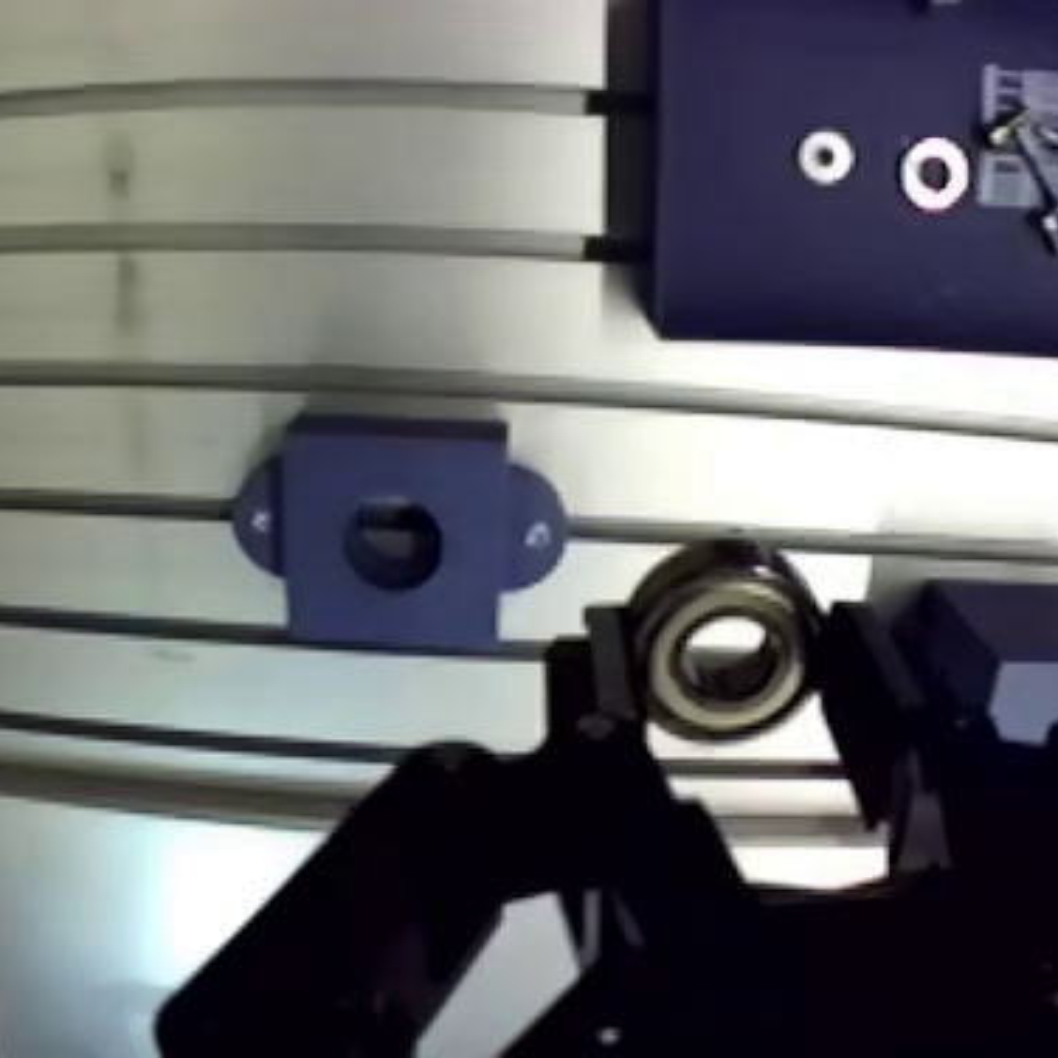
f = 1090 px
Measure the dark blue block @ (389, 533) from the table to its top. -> 0.026 metres
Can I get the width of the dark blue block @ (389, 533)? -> 0.079 metres
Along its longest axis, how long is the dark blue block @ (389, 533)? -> 0.118 metres
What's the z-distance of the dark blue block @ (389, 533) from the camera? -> 0.374 metres
